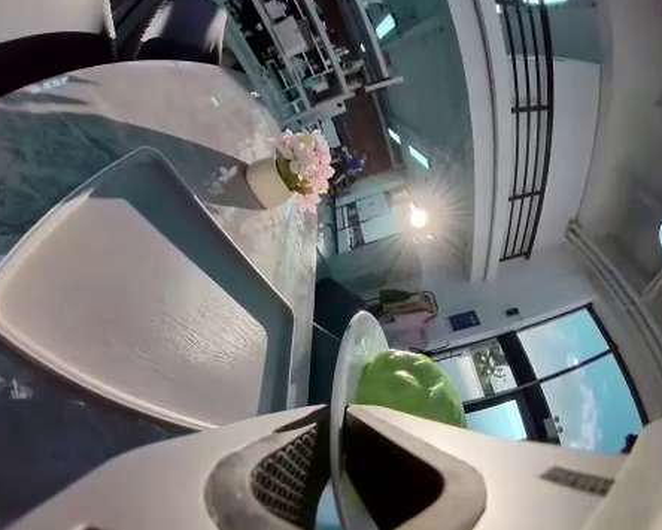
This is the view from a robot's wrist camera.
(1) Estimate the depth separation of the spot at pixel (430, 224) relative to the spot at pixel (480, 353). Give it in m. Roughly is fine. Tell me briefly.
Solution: Approximately 1.8 m.
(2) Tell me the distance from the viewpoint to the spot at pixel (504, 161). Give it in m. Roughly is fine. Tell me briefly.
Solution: The camera is 2.3 m from the spot at pixel (504, 161).
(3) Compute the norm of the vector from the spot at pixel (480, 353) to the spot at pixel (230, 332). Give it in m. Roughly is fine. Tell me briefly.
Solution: ~3.9 m
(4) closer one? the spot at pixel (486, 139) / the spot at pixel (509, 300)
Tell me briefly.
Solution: The spot at pixel (486, 139) is nearer.
